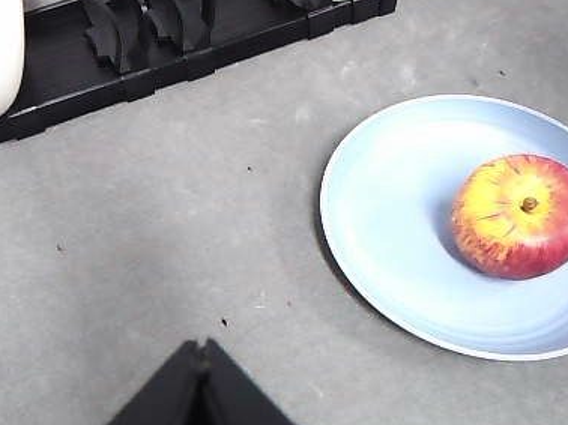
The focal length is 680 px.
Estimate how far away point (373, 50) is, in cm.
54.6
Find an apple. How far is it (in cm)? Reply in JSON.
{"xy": [523, 215], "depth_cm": 39.4}
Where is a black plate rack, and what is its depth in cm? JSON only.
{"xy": [102, 47], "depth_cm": 54.0}
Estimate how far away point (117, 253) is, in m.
0.456
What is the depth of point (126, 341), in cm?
42.2
